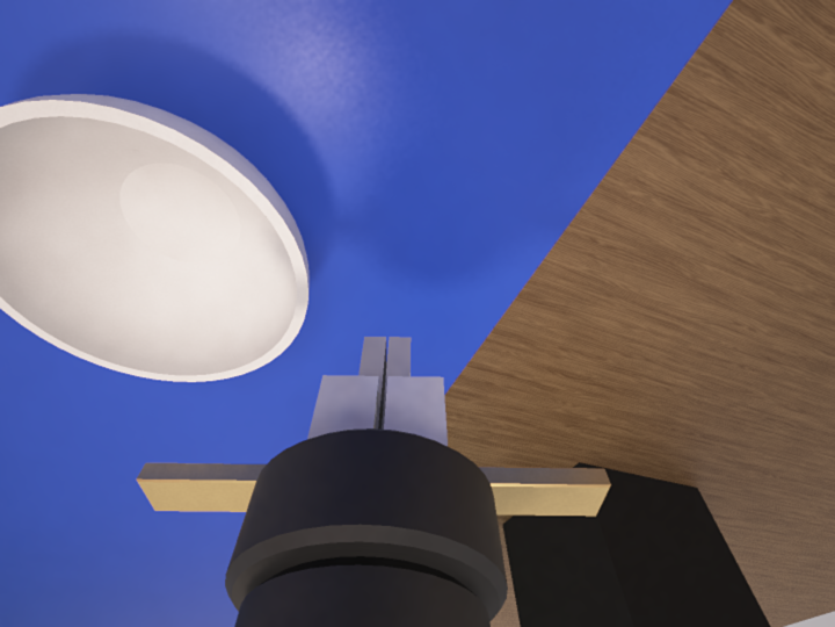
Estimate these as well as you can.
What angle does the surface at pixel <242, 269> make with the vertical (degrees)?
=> 56°.
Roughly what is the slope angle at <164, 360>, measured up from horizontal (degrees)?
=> 80°.
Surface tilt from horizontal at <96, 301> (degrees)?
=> 55°.
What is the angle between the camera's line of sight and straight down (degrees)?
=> 42°.
